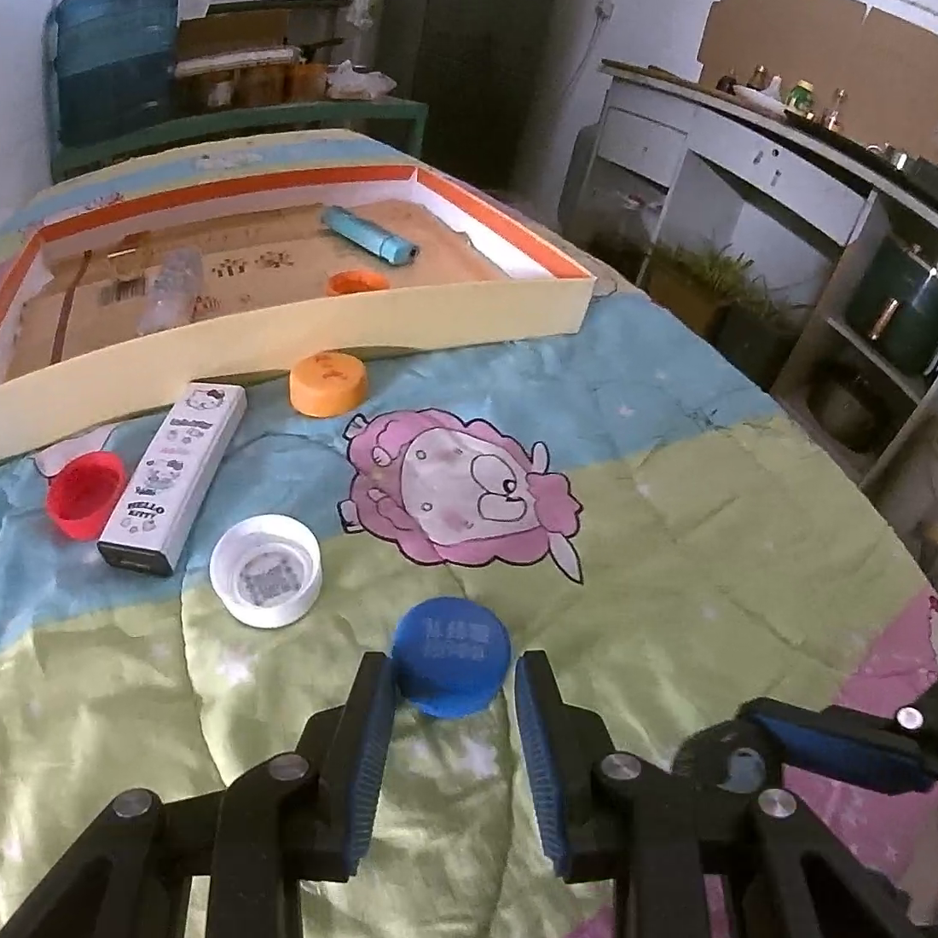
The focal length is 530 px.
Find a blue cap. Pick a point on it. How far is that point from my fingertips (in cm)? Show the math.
Where the fingertips would meet: at (457, 669), depth ≈ 13.1 cm
Blue cap: at (453, 650), depth ≈ 11.9 cm
Ahead = object depth − fingertip depth = 11.9 − 13.1 = -1.2 cm
Right of the fingertips ≈ -0.1 cm
Down from the fingertips ≈ -0.8 cm
Total distance = √(ahead² + right² + down²) = √((-1.2)² + (-0.1)² + (-0.8)²) = 1.4 cm
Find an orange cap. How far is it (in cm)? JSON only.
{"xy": [329, 384], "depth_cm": 18.0}
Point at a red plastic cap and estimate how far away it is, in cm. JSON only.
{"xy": [83, 495], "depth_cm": 14.0}
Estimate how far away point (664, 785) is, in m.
0.072
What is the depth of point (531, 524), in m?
0.169
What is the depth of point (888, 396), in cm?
92.6
